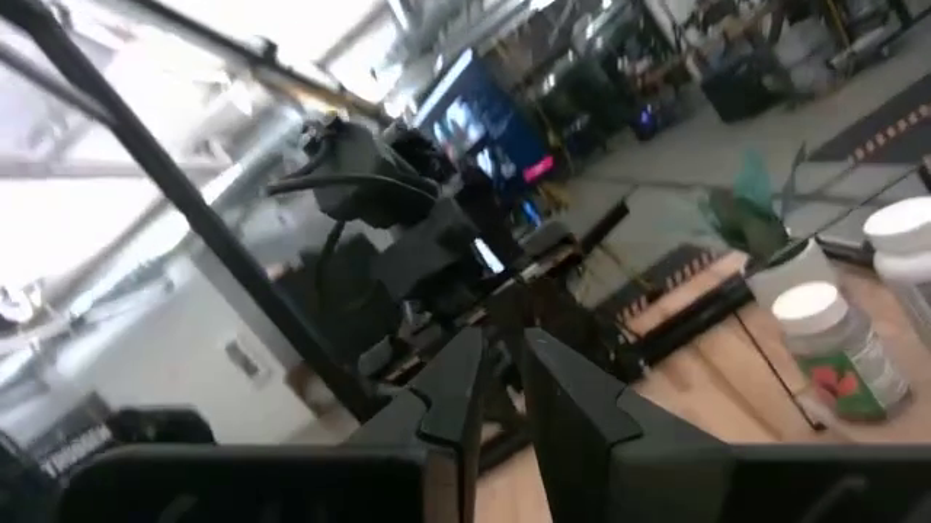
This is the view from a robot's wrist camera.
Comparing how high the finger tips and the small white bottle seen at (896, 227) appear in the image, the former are lower.
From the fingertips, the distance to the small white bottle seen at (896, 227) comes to 426 millimetres.
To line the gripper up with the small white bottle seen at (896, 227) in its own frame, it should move 333 millimetres right and 46 millimetres down.
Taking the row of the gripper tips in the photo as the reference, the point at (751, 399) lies below it.
